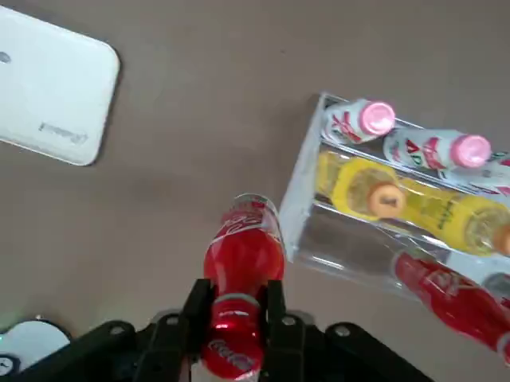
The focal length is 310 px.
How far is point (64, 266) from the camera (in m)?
0.603
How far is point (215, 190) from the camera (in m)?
0.573
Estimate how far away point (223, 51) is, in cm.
53.1
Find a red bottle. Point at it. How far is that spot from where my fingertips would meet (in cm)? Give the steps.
Where the fingertips would meet: at (240, 295), depth ≈ 15.6 cm
Red bottle: at (460, 304), depth ≈ 28.1 cm
Forward = object depth - fingertip depth = 28.1 - 15.6 = 12.5 cm
Right of the fingertips ≈ 19.6 cm
Down from the fingertips ≈ 5.0 cm
Straight-line distance = sqrt(forward^2 + right^2 + down^2) = sqrt(12.5^2 + 19.6^2 + 5.0^2) = 23.8 cm
